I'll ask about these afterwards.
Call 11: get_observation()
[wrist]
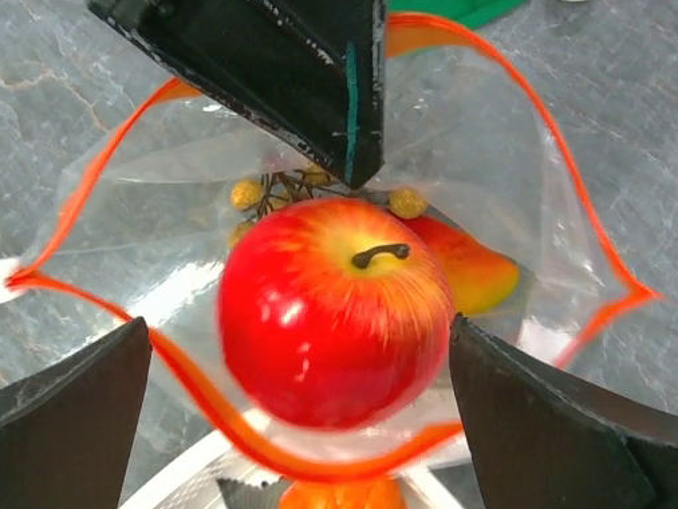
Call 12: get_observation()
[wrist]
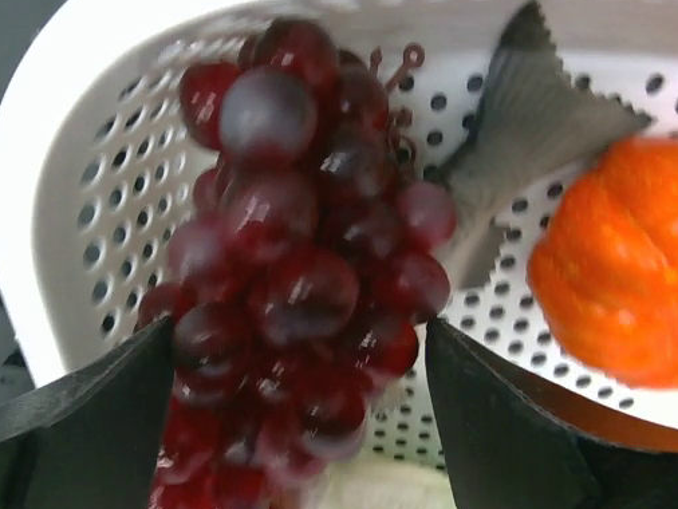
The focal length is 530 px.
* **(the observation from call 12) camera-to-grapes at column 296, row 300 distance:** 4.4 inches
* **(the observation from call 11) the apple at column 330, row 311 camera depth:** 6.4 inches
